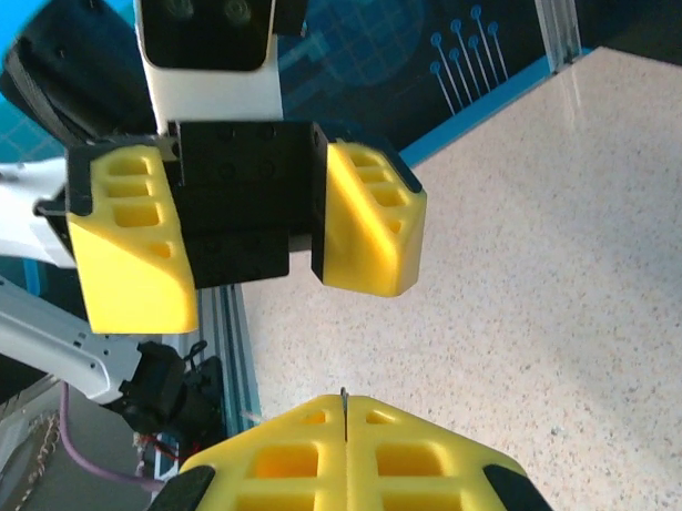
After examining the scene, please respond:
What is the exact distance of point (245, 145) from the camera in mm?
167

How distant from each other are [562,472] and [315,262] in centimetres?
30.4

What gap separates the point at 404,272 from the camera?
0.127m

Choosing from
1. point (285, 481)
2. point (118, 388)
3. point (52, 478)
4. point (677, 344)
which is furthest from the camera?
point (52, 478)

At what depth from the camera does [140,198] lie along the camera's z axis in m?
0.117

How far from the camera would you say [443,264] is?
0.555 meters

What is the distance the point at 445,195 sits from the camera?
25.06 inches

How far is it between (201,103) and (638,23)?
2.262ft

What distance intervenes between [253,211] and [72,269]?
0.717m

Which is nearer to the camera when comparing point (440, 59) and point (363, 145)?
point (363, 145)

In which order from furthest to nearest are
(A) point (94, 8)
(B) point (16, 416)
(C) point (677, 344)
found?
(B) point (16, 416) > (C) point (677, 344) > (A) point (94, 8)

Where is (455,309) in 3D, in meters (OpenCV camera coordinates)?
(0.132, 0.063, 0.503)

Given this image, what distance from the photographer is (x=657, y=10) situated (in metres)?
0.560

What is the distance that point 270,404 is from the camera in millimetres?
545

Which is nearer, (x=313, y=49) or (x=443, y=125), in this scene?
(x=313, y=49)

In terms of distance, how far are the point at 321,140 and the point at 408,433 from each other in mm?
122

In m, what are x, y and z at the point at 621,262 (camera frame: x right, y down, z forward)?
(0.287, 0.007, 0.439)

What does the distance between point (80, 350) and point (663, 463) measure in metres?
0.519

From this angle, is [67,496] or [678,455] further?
[67,496]

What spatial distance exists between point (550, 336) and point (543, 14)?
1.858 ft

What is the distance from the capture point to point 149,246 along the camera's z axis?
4.14 inches

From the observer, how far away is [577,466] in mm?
347

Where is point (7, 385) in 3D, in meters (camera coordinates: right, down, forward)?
(-0.757, 0.294, 0.973)
